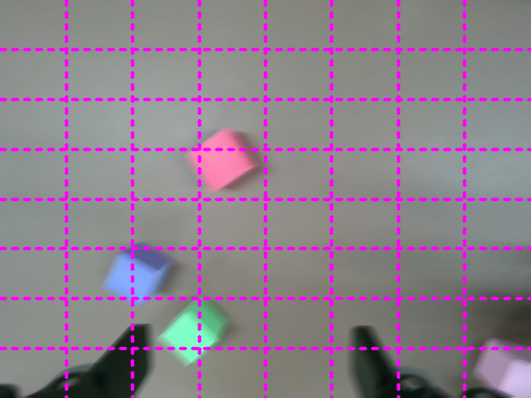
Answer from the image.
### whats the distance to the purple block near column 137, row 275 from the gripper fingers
around 0.366 m

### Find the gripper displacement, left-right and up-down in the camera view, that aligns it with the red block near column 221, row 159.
left 0.057 m, then up 0.110 m

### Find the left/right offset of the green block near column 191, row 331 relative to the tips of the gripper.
left 0.105 m

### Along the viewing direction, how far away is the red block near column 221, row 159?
around 0.449 m

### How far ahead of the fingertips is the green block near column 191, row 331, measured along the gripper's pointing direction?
around 0.315 m

